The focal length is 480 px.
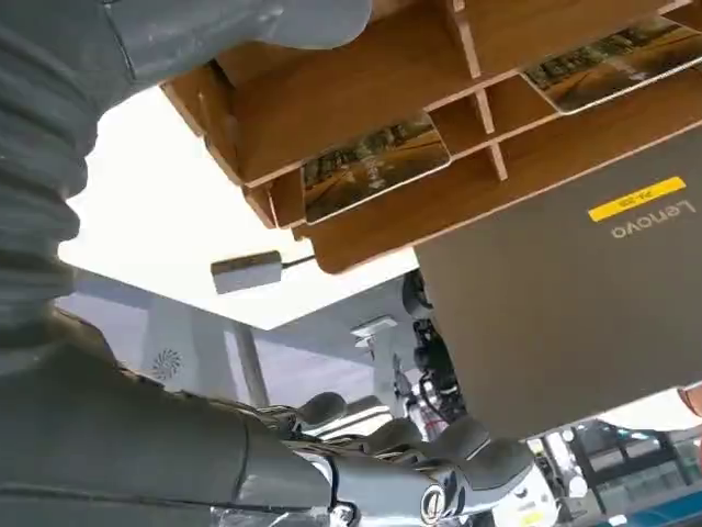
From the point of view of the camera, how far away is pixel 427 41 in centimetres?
20.3

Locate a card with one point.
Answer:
(374, 165)

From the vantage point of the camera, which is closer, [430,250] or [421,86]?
[421,86]

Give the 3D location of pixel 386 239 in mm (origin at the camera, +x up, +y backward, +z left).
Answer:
(12, -234, -18)

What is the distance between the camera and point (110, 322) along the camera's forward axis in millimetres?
2270

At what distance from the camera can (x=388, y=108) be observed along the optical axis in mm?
190

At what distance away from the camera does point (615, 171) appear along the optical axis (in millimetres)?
409

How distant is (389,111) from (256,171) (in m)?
0.059

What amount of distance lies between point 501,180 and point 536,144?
26 mm

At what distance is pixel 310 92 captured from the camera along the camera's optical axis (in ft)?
0.691

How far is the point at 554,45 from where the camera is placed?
176mm

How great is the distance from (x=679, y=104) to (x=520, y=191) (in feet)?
0.277

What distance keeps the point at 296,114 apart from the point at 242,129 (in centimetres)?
2.6

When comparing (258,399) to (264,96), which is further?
(258,399)

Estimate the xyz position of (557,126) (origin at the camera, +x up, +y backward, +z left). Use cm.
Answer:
(6.7, -22.3, -10.1)

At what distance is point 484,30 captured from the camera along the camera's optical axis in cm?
18.9

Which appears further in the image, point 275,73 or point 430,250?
point 430,250

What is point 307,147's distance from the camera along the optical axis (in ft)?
0.638
